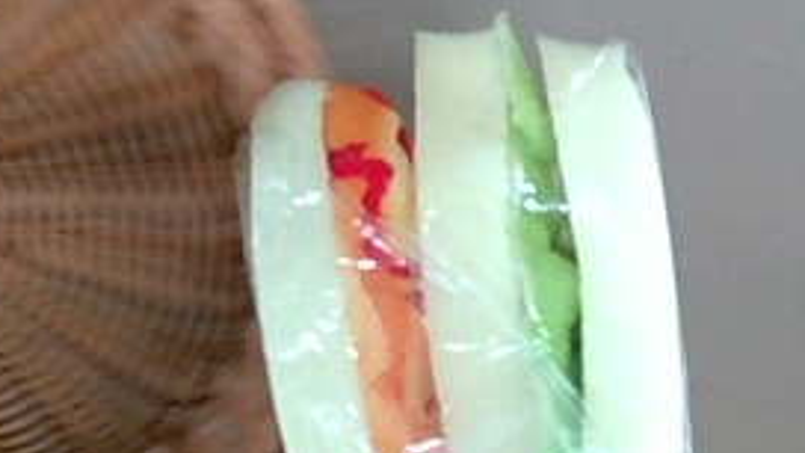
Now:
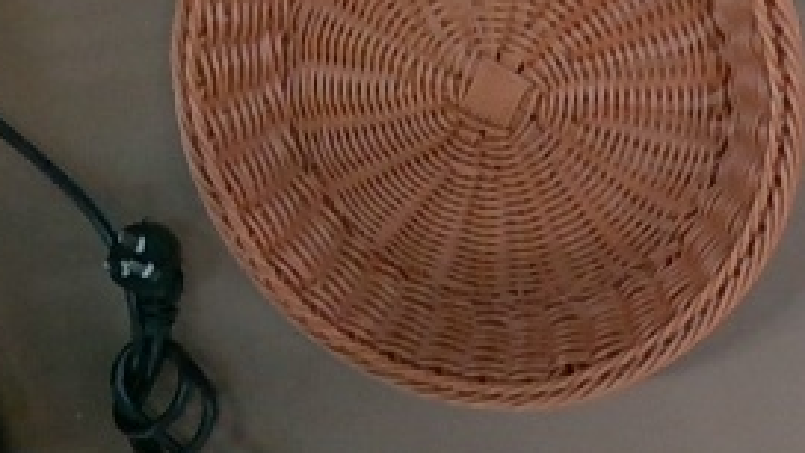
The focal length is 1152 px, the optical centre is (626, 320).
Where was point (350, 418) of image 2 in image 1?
out of view
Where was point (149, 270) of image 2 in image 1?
out of view
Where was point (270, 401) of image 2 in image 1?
out of view
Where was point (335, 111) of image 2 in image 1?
out of view
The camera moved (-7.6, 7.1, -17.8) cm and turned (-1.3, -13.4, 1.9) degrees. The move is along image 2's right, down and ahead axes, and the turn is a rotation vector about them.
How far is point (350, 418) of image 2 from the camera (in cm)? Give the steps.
In image 1: out of view, so can't triangulate
Estimated depth ≈ 64.4 cm
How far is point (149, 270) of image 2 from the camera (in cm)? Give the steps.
In image 1: out of view, so can't triangulate
Estimated depth ≈ 59.8 cm
